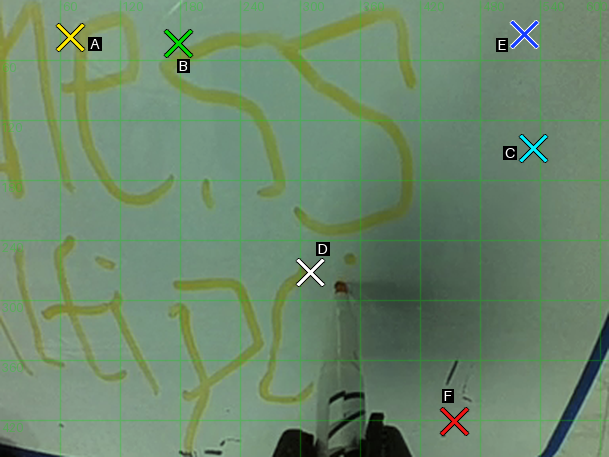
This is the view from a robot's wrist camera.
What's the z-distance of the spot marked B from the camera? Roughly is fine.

about 11 cm

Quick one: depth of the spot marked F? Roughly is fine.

about 17 cm

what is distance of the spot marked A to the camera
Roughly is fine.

about 11 cm

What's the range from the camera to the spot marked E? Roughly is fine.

about 11 cm

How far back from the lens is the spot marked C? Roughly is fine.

about 12 cm

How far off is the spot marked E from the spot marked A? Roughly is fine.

about 10 cm

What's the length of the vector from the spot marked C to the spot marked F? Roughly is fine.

about 10 cm

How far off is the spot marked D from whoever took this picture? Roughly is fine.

about 14 cm

